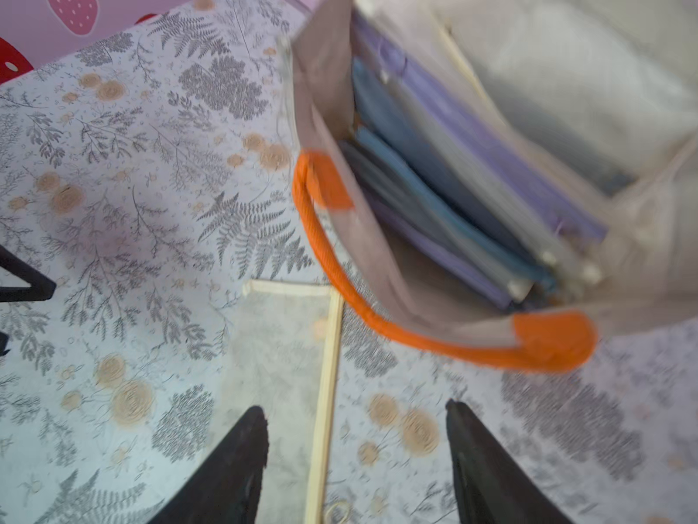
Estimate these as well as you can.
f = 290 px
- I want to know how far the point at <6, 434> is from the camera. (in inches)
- Roughly 11.3 inches.
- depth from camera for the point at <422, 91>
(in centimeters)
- Roughly 21.0 centimeters.
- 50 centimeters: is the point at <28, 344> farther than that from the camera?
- Nope.
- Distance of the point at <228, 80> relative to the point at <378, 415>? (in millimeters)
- Roughly 504 millimeters.
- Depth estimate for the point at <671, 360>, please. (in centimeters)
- Roughly 34.0 centimeters.
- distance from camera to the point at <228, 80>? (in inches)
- Roughly 18.5 inches.
